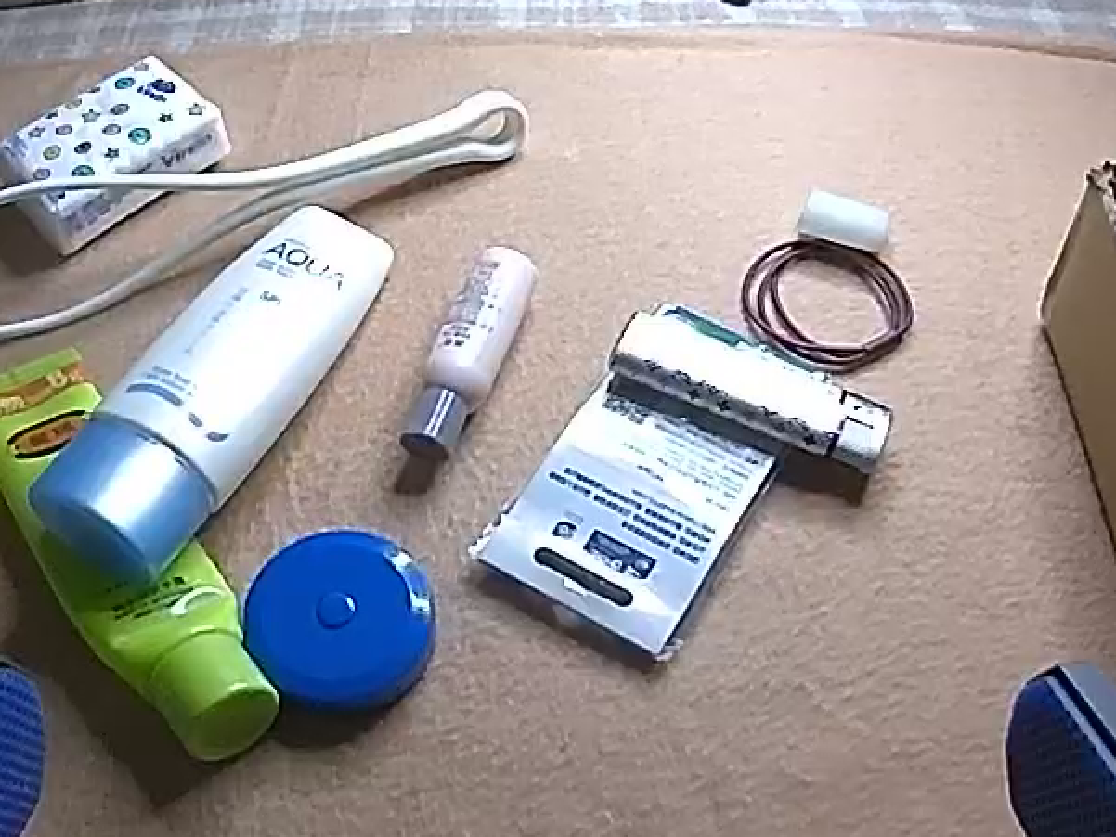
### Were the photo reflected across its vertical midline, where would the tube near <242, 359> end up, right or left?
right

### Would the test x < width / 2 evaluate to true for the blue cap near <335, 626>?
yes

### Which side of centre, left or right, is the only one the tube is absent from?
right

